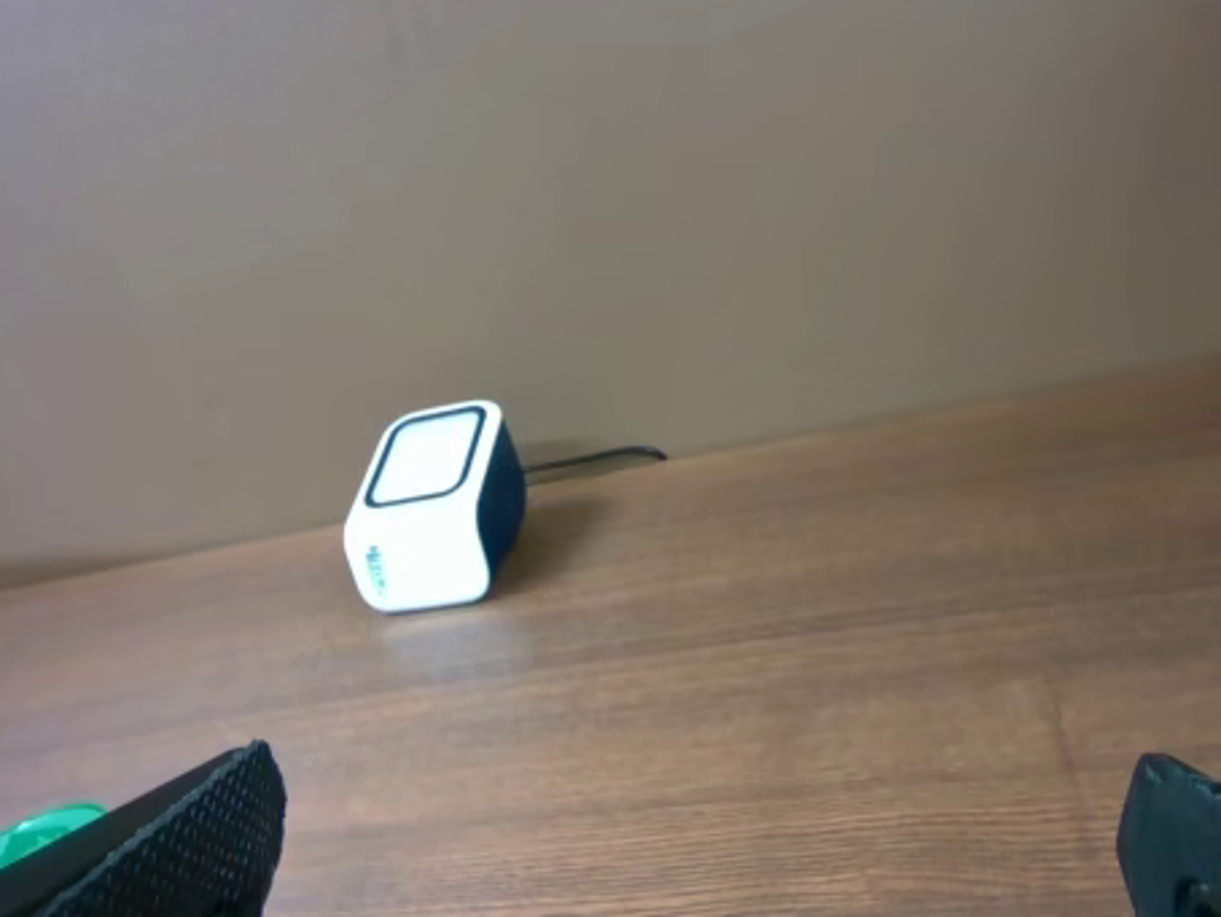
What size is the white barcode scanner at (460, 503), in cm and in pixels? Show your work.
Real span: about 11.5 cm
Endpoints: (349, 522), (526, 492)
Apparent span = sqrt((526 - 349)^2 + (522 - 492)^2) = 180 px
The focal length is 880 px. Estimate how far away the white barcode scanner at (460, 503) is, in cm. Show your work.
Distance = focal length * real span / apparent span = 880 * 11.5 / 180 = 56.2 cm
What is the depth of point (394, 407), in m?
0.650
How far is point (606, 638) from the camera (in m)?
0.456
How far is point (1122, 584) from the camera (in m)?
0.392
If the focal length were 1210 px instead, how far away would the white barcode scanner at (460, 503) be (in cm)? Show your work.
Distance = focal length * real span / apparent span = 1210 * 11.5 / 180 = 77.3 cm
